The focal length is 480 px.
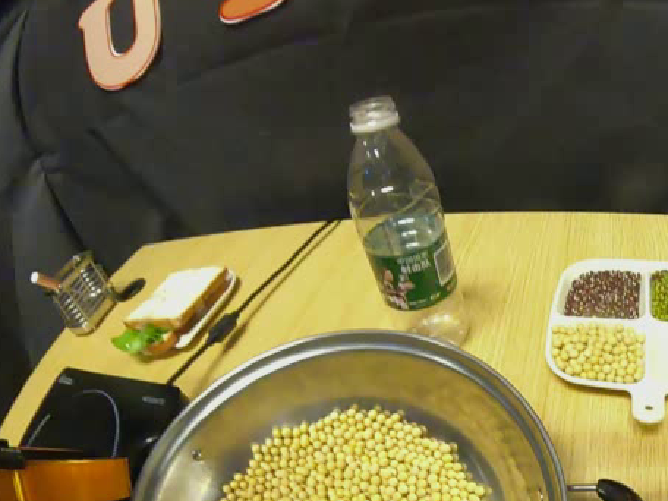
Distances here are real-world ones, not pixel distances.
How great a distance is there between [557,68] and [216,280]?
0.422m

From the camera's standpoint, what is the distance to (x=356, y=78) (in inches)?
19.93

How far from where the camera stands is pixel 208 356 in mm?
441

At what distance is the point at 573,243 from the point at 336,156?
311 millimetres

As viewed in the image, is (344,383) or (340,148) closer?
(344,383)

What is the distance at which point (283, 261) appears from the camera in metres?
0.554

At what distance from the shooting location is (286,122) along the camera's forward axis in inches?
22.88

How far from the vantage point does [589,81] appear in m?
0.389

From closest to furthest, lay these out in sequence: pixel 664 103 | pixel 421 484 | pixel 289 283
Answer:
pixel 421 484
pixel 664 103
pixel 289 283

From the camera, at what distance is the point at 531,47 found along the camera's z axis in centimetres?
39.8

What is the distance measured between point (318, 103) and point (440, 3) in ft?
0.621

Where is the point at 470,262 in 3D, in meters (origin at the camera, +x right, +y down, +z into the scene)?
(0.131, 0.013, 0.436)

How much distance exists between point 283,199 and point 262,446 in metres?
0.430

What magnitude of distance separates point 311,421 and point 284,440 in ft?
0.078

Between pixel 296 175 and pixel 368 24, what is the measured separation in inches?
9.40

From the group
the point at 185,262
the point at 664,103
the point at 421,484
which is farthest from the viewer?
the point at 185,262

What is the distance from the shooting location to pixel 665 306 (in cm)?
28.7

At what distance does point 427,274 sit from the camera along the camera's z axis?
0.976ft

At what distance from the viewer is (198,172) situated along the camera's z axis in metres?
0.701

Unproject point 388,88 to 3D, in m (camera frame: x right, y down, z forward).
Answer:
(0.042, -0.202, 0.496)

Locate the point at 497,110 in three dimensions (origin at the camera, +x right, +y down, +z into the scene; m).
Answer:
(0.153, -0.171, 0.455)

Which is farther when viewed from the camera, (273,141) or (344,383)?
(273,141)

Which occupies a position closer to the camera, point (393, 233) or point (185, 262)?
point (393, 233)
